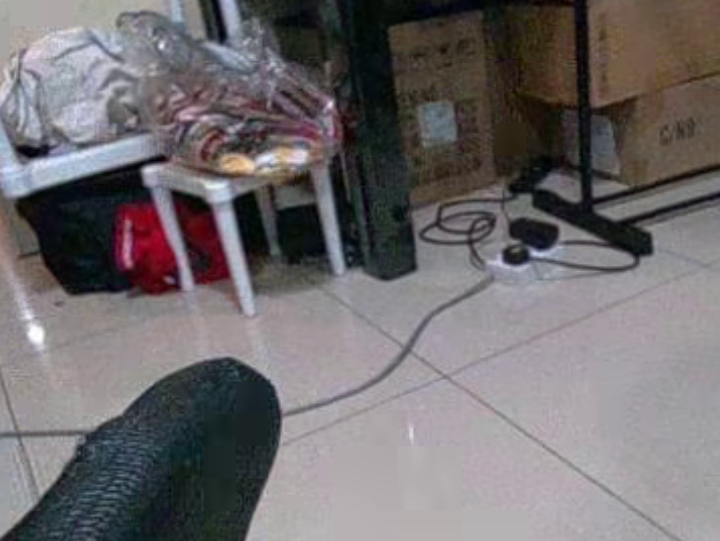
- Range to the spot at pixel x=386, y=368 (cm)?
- Roughly 123 cm from the viewpoint.
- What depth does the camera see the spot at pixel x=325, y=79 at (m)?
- 1.49 m or so.
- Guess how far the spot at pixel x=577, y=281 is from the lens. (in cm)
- Somewhere near 139 cm.
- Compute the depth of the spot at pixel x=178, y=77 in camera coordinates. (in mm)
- Looks like 1388 mm.
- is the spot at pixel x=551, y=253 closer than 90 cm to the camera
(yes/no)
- No
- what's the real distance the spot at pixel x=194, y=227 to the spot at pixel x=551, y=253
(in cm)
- Close to 65 cm.
